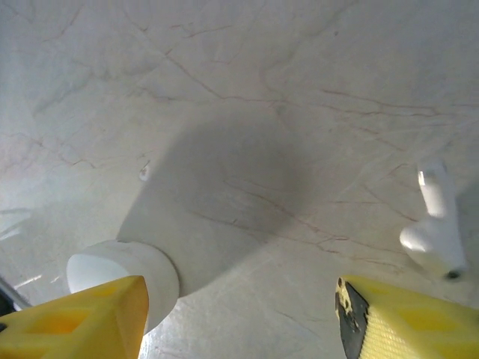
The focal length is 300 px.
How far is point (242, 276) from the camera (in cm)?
12.1
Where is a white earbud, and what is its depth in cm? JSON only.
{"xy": [431, 241], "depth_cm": 8.3}
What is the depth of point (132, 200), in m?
0.146
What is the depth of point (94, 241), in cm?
17.3
